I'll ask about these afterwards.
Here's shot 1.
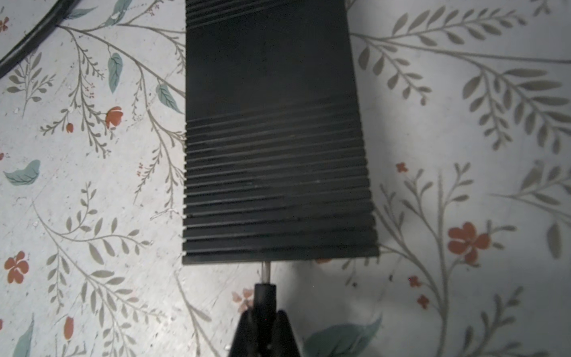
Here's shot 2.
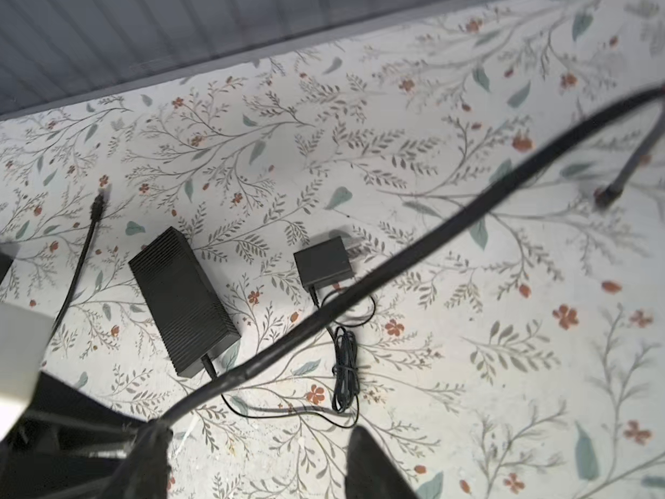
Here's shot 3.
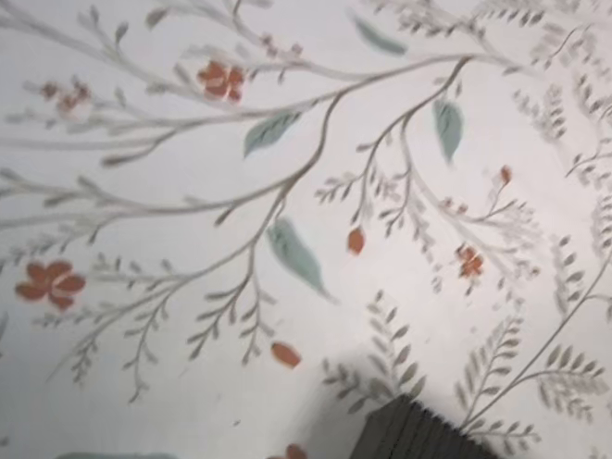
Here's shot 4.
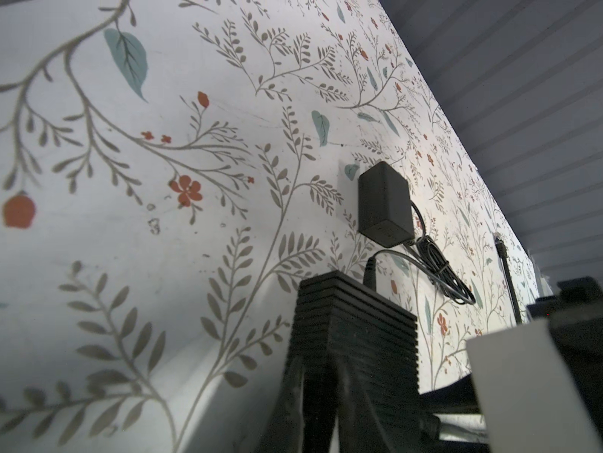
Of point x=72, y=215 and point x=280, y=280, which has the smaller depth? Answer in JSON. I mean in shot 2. {"estimate": "point x=280, y=280"}
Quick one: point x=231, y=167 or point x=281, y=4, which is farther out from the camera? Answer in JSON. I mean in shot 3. {"estimate": "point x=281, y=4"}
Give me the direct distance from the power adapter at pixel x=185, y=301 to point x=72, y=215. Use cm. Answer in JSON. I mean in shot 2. {"estimate_cm": 24.6}
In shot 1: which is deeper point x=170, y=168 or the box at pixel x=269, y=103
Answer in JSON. {"estimate": "point x=170, y=168"}
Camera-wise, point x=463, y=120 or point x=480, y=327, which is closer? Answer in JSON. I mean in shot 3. {"estimate": "point x=480, y=327"}
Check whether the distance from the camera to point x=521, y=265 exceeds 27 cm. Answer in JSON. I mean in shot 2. {"estimate": true}
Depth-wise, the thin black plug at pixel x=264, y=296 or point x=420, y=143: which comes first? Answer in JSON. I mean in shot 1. {"estimate": "thin black plug at pixel x=264, y=296"}
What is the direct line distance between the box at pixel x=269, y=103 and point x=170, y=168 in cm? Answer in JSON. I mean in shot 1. {"estimate_cm": 6.6}
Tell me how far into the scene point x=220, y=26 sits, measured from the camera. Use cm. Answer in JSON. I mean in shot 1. {"estimate_cm": 10.6}
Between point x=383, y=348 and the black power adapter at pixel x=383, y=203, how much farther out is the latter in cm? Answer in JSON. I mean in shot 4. {"estimate_cm": 5.4}
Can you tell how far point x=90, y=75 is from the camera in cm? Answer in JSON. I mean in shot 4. {"estimate_cm": 10.6}
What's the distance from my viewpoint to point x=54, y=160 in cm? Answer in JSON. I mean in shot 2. {"estimate_cm": 48.3}
